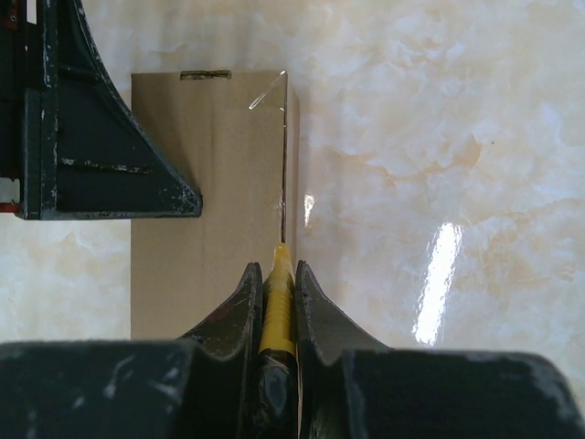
estimated depth of pixel (513, 19) (centimeters): 22
depth at pixel (400, 151) (centimeters): 24
nearer item, pixel (26, 216) vs pixel (368, 112): pixel (26, 216)
measured depth of pixel (106, 86) (centimeters): 16
Euclidean distance pixel (579, 98) to pixel (368, 112) (centimeters): 13
pixel (178, 331) camera range (centimeters): 21
pixel (579, 98) depth estimate (centimeters): 22
measured distance pixel (513, 19) to pixel (26, 216) (centimeters): 28
